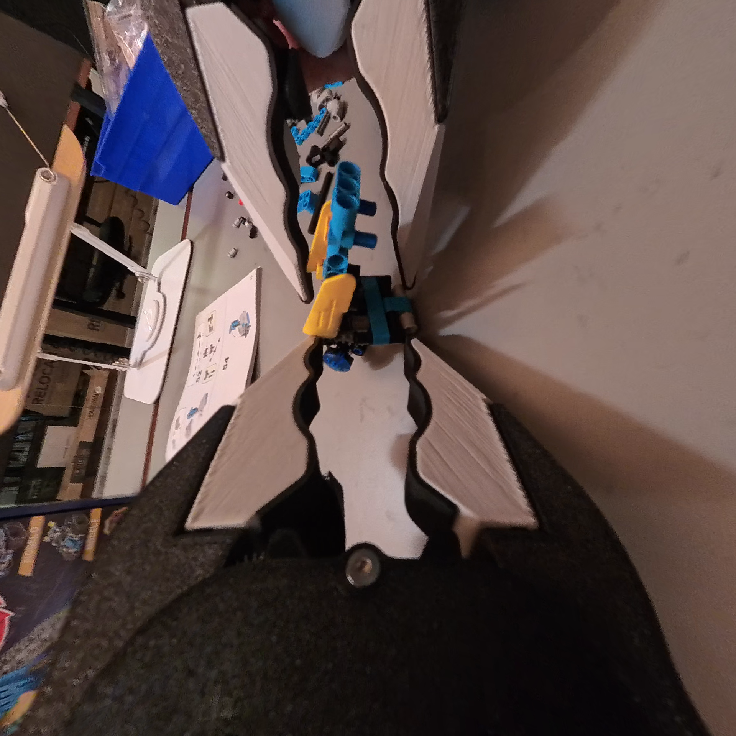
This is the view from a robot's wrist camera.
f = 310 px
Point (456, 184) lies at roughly 0.159 m from the camera.
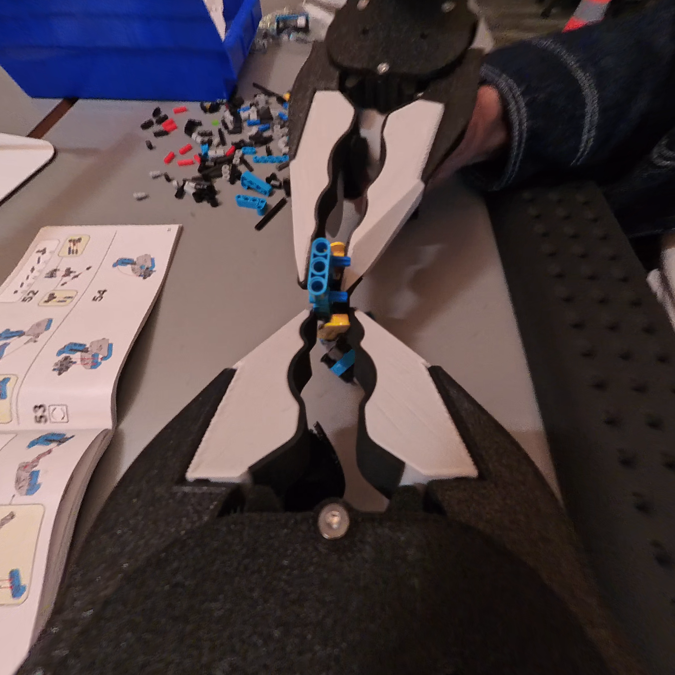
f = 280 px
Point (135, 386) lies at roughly 0.194 m from the camera.
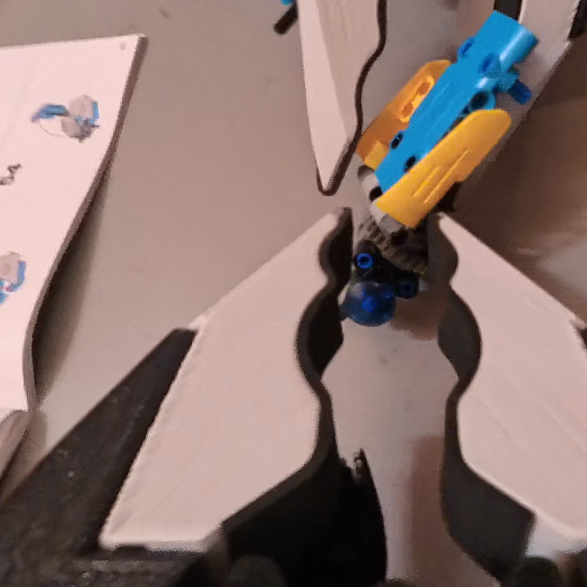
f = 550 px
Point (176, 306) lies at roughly 0.223 m from the camera.
